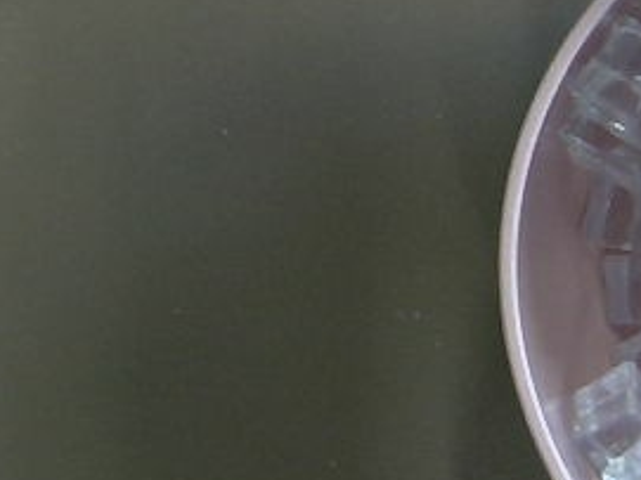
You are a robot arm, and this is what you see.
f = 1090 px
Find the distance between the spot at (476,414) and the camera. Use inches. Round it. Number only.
14

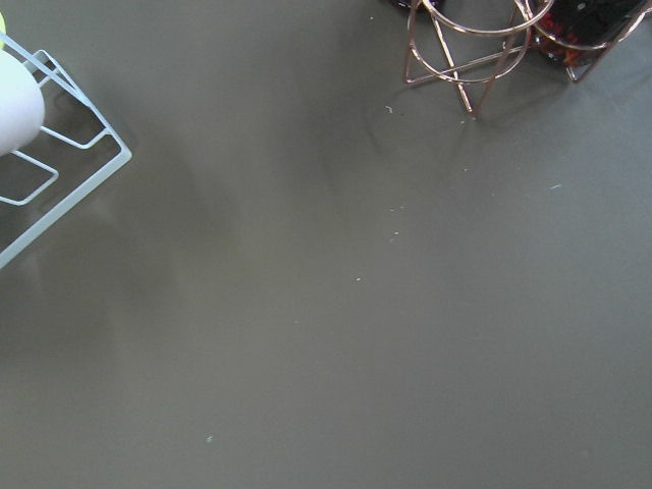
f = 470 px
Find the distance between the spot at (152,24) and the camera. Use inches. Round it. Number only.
17

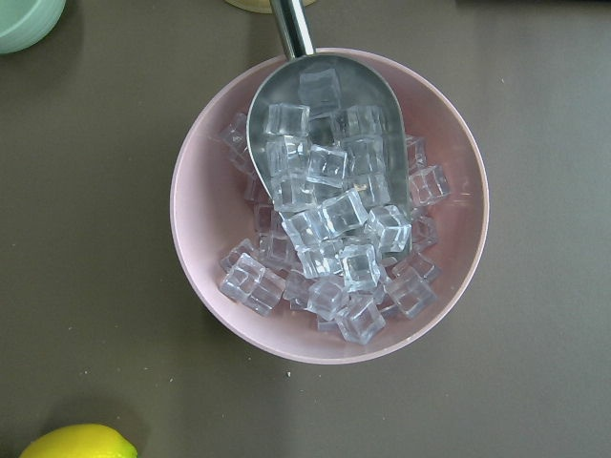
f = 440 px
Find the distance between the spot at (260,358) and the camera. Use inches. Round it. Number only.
14

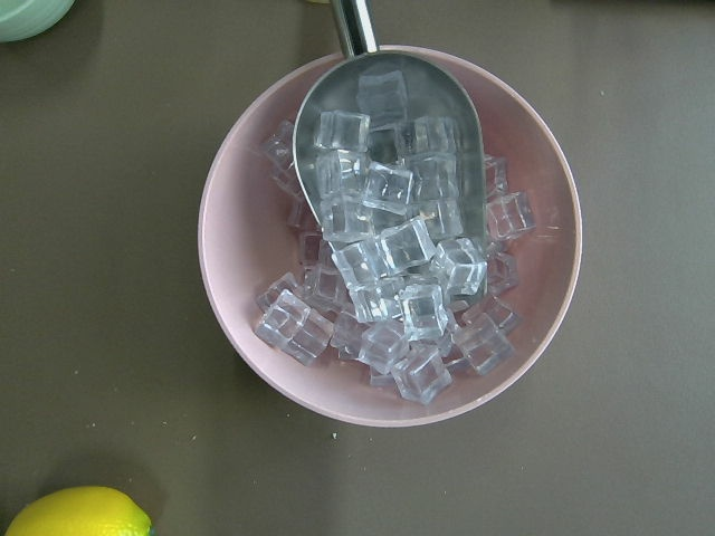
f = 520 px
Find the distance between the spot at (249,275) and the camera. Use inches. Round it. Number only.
12

